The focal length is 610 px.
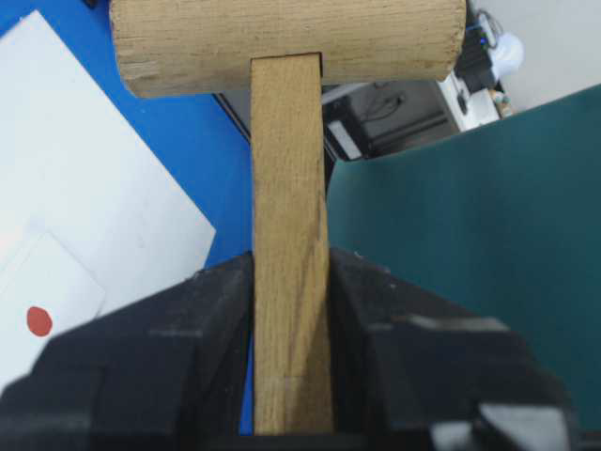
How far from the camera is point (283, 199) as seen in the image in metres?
0.145

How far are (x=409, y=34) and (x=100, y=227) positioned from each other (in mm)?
325

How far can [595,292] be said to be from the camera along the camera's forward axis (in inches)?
17.52

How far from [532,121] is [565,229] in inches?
6.72

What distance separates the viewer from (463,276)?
1.793 ft

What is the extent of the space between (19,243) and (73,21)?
8.54 inches

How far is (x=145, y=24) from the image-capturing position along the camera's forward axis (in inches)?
6.02

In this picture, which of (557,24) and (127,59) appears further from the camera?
(557,24)

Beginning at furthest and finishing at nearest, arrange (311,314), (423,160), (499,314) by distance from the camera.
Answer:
(423,160)
(499,314)
(311,314)

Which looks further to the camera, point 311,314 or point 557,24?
point 557,24

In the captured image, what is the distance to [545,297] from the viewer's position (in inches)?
18.49

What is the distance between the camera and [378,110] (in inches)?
62.49

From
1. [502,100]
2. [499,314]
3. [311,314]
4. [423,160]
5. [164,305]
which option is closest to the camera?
[164,305]

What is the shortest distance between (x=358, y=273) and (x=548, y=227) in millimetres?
439

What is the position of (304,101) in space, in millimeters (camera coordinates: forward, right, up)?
(152, 2, 33)

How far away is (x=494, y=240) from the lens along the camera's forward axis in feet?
1.789

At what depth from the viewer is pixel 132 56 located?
0.155 meters

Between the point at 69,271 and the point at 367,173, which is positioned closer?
the point at 69,271

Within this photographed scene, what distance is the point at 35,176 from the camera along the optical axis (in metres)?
0.392

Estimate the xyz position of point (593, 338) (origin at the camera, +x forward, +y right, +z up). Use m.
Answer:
(0.426, 0.208, -0.073)

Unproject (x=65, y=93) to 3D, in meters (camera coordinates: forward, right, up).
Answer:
(0.443, -0.168, 0.102)

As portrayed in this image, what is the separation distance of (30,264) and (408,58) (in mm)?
275

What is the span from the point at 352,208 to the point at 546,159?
0.229 metres
